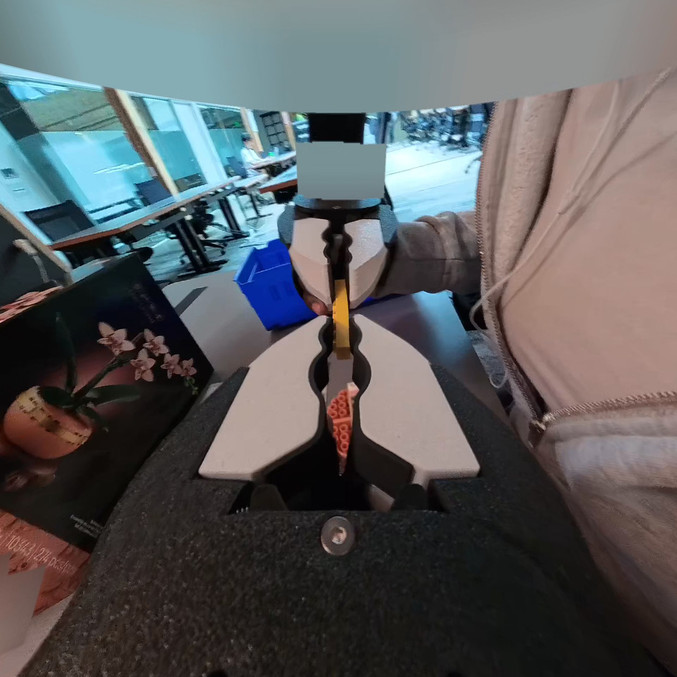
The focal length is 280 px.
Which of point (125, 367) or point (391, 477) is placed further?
point (125, 367)

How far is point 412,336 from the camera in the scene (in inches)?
15.33

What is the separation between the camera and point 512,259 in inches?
7.88

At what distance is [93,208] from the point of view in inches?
170.19

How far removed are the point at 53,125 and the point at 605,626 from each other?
20.160 ft

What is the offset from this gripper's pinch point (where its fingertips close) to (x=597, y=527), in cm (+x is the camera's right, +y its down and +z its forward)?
(14.8, 11.7, 1.8)

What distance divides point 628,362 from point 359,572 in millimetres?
149

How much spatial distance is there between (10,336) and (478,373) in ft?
1.34

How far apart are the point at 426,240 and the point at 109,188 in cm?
589.0

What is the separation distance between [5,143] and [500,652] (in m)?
6.20

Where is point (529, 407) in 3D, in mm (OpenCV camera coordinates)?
(146, 53, 218)

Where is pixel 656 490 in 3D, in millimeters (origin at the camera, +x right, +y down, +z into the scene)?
(128, 61, 115)

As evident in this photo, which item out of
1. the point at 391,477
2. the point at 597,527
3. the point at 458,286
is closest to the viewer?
the point at 391,477

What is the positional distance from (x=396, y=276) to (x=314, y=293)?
0.604 feet

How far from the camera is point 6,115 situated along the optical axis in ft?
11.80

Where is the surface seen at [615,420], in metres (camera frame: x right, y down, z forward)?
(0.123, 0.036, 0.126)

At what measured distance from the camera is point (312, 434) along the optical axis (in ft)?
0.24

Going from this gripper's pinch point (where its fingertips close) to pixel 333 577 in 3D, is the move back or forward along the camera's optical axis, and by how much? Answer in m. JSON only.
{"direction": "back", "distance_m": 0.099}

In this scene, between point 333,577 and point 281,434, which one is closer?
point 333,577

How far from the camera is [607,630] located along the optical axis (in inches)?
1.66

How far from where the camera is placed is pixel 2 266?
0.32 metres

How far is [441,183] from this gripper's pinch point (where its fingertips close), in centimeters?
461.8

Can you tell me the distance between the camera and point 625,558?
148 millimetres

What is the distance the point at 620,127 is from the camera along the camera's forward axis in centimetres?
12.7

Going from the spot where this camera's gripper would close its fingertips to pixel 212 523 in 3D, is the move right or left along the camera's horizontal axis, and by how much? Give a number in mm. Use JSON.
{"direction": "left", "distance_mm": 23}

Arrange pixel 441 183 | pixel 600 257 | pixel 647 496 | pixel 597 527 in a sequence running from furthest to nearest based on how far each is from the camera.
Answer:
1. pixel 441 183
2. pixel 597 527
3. pixel 600 257
4. pixel 647 496

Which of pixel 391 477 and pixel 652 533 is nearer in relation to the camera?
pixel 391 477
